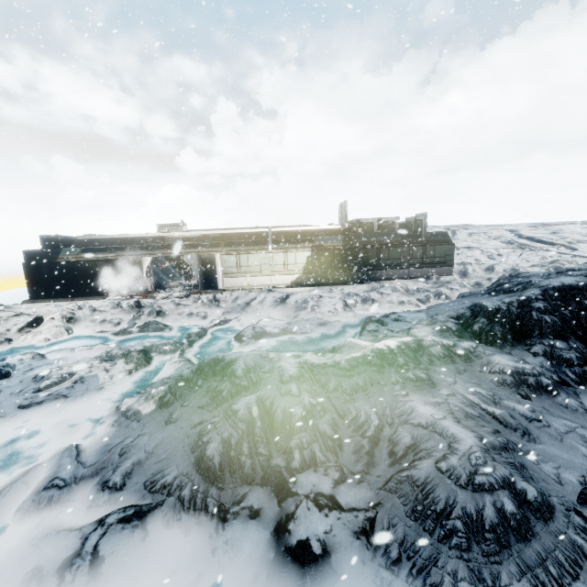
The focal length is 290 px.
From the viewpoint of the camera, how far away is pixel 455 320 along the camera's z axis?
12078 millimetres

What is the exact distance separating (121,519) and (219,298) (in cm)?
1607

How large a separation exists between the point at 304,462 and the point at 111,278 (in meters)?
21.8

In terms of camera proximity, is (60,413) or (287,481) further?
(60,413)

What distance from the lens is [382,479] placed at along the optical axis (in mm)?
5305

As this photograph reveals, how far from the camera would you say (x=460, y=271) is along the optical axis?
24719 millimetres

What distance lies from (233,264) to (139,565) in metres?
19.0

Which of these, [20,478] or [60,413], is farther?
[60,413]

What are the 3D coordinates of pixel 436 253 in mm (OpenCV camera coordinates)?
(11116, -3110, 22875)

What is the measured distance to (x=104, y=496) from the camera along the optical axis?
552 centimetres

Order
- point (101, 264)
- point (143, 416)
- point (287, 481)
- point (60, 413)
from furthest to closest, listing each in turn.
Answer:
1. point (101, 264)
2. point (60, 413)
3. point (143, 416)
4. point (287, 481)

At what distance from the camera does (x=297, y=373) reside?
7.32 metres

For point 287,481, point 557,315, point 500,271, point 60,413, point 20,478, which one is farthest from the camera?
point 500,271

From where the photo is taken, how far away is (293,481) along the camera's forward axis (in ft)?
17.1

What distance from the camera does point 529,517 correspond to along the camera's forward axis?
14.3 feet

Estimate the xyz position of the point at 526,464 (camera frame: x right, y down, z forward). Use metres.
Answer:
(4.33, 3.18, 5.45)

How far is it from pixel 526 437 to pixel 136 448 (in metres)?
8.40

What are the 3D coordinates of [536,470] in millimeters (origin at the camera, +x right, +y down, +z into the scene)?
(4430, 3241, 5359)

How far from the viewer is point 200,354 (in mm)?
13086

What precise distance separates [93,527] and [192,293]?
1760 centimetres

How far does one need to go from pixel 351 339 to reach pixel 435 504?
16.8 feet

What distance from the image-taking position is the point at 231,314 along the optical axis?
1827cm
